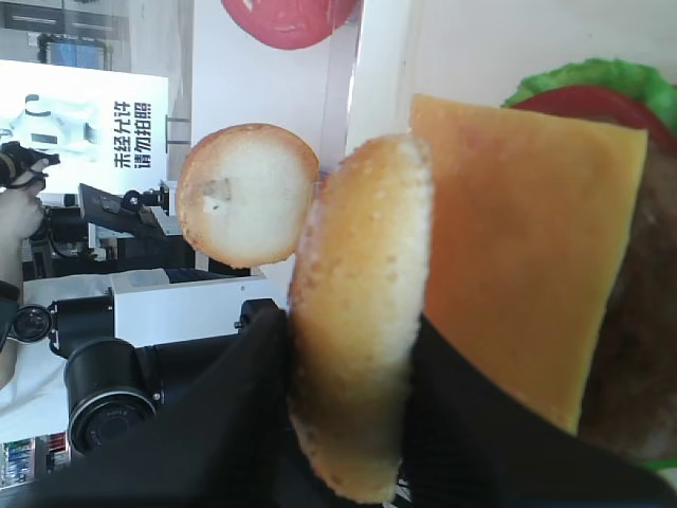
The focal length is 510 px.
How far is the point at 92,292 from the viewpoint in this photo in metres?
1.037

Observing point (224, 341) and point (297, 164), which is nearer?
point (297, 164)

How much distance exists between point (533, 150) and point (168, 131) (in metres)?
3.240

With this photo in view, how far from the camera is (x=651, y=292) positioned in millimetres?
119

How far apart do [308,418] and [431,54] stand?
18.9cm

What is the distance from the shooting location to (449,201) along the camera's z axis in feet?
0.547

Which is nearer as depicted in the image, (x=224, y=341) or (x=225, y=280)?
(x=224, y=341)

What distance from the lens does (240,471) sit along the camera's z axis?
67mm

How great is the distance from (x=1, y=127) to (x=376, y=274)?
320.4 centimetres

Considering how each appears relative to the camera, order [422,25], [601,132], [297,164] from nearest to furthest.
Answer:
1. [601,132]
2. [422,25]
3. [297,164]

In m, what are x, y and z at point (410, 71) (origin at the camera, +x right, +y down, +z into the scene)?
(0.035, -0.082, 0.258)

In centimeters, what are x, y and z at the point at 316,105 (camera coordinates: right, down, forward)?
(-1.8, -9.3, 36.5)

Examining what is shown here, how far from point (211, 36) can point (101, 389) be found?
401 millimetres

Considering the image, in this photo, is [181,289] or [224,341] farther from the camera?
[181,289]

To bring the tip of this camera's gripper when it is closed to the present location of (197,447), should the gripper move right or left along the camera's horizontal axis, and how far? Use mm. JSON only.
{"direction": "left", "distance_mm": 18}

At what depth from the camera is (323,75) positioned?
0.353 meters

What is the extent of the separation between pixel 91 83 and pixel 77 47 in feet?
5.264

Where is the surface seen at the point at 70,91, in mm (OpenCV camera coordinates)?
(-1460, -783, 2802)

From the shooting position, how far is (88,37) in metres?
4.130

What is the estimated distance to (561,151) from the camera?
0.428ft

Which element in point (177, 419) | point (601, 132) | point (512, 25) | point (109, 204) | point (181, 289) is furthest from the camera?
point (109, 204)

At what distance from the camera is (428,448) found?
84 millimetres

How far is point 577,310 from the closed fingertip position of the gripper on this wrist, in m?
0.060

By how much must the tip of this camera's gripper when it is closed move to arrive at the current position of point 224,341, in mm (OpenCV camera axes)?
(-109, 73, 362)

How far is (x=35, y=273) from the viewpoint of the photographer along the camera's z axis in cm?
169.1

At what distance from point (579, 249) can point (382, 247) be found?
0.190ft

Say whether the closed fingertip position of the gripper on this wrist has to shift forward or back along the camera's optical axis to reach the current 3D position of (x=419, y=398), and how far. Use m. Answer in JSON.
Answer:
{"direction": "back", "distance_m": 0.032}
